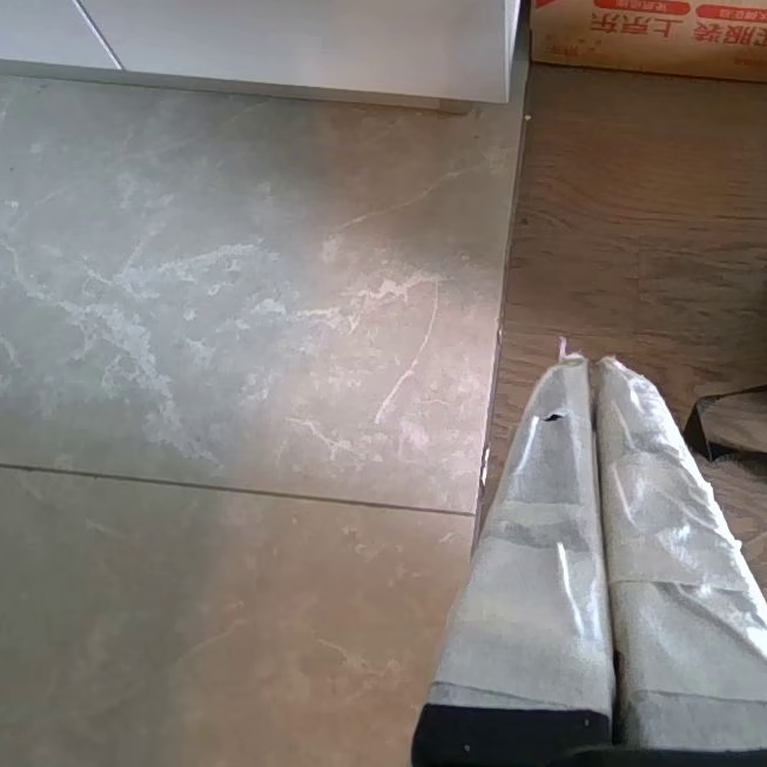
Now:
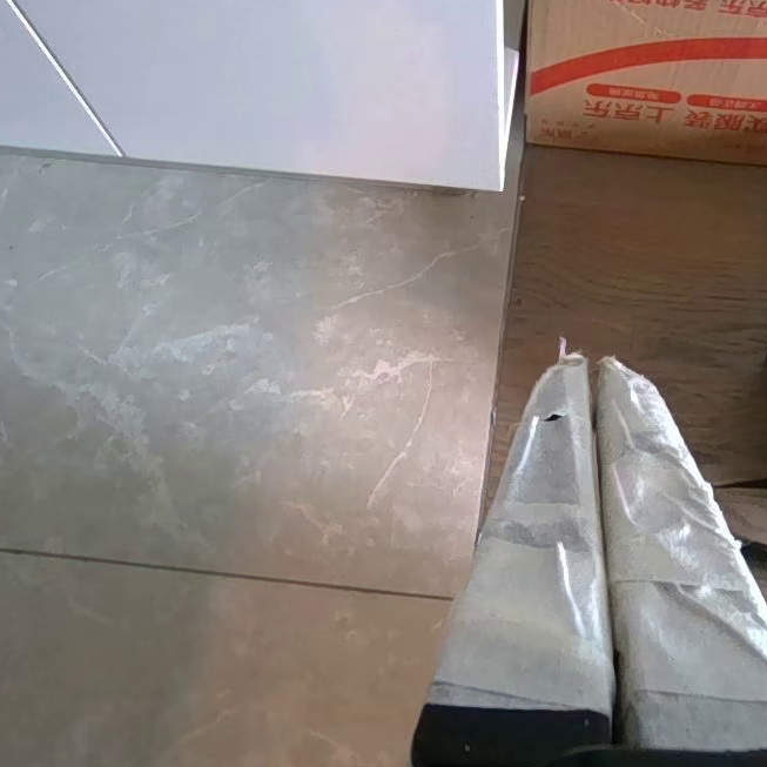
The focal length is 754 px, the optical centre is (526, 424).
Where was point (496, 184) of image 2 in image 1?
[502, 98]
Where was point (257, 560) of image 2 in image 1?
[266, 476]
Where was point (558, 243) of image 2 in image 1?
[564, 163]
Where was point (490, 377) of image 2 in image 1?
[496, 296]
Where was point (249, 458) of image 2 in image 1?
[256, 376]
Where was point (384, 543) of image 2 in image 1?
[392, 458]
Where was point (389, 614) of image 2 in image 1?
[397, 528]
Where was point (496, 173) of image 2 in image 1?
[502, 87]
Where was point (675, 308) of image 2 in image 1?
[683, 227]
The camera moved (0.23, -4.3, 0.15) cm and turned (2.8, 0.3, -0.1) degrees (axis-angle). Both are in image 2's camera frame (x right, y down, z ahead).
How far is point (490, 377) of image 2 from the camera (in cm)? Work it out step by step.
In image 1: (496, 296)
Lens distortion: small
Corrected for the turn = (496, 296) rotated by (-2.8, -0.3, 0.1) degrees = (492, 334)
Disparity in y = 334 - 377 = -43 px
Pixels from centre = 334 - 424 = -90 px
Depth = (focal length × move down - pixels from centre × move ahead) / disparity = (754 × (-4.3) - (-90) × 0.15) / (-43) = (-3242.2 - (-13.5)) / (-43) = -3228.7 / (-43) = 75.1 cm
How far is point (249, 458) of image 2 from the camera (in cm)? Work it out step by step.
In image 1: (256, 376)
Lens distortion: small
Corrected for the turn = (256, 376) rotated by (-2.8, -0.3, 0.1) degrees = (252, 412)
Disparity in y = 412 - 458 = -46 px
Pixels from centre = 412 - 424 = -12 px
Depth = (focal length × move down - pixels from centre × move ahead) / disparity = (754 × (-4.3) - (-12) × 0.15) / (-46) = (-3242.2 - (-1.8)) / (-46) = -3240.4 / (-46) = 70.4 cm
